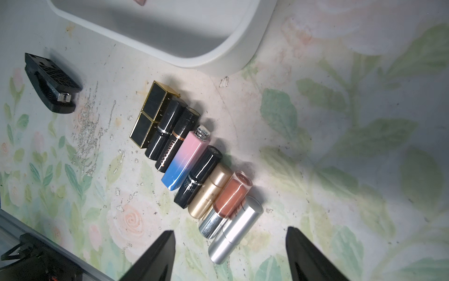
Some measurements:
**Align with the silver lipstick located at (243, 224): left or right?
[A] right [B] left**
[A]

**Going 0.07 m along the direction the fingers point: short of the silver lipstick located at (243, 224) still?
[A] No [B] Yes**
[A]

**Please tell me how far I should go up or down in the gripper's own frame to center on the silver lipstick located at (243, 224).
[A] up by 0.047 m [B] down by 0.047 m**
[B]

